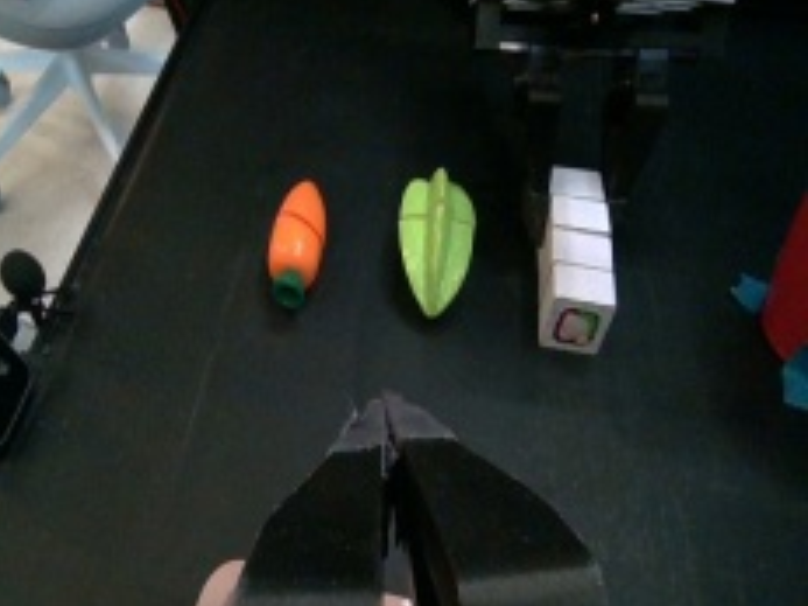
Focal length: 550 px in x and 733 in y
A curtain drawn sideways across the camera's view hides the roll sooner than the orange carrot. Was it drawn from the right or left?
A) left B) right
B) right
With x set to the roll's center column, would img[:, x:] contain the orange carrot's center?
A) yes B) no
B) no
